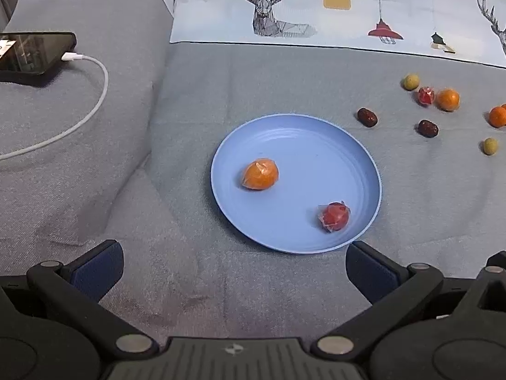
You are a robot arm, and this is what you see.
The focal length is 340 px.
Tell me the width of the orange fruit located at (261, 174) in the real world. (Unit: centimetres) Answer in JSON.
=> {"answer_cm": 3.9}
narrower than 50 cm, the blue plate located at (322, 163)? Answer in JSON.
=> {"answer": true}
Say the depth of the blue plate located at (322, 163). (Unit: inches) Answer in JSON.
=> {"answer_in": 16.4}
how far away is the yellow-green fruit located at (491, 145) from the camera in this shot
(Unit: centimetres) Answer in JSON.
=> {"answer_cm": 42.7}
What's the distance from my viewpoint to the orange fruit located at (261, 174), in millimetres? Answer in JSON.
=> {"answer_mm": 378}
